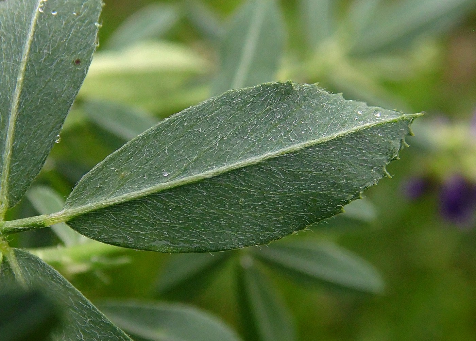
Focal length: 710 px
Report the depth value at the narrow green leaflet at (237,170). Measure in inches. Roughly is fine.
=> 2 inches
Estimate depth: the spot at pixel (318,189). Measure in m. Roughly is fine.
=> 0.05 metres
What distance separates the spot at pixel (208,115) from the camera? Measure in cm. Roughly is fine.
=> 5 centimetres
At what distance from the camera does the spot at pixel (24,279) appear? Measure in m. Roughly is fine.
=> 0.05 metres
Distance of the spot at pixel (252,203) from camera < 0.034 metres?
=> No
